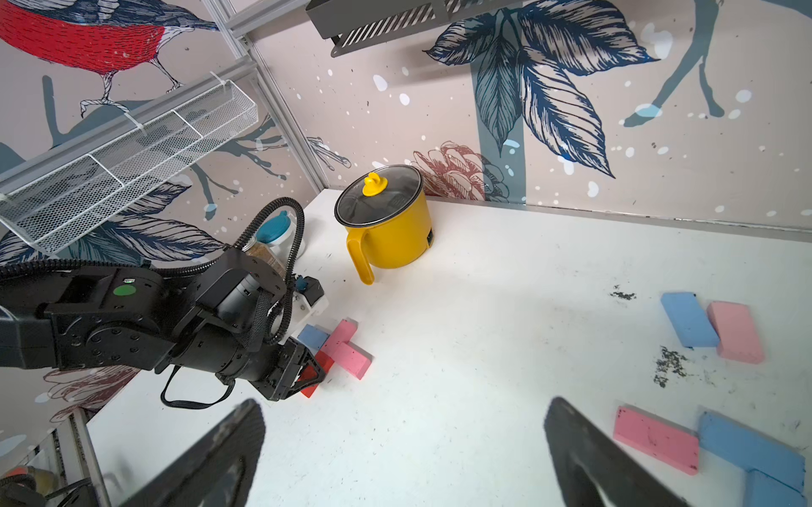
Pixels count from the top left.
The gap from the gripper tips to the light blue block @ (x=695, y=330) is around 40 cm.
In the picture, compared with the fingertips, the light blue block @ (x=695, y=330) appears higher.
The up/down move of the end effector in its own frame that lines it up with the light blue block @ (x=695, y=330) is 13 cm down.
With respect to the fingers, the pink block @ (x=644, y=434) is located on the right.
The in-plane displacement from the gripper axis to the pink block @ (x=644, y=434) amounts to 23 cm right and 19 cm down.
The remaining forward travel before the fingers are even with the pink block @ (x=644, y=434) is 11 cm.
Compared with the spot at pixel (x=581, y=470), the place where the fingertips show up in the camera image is higher.
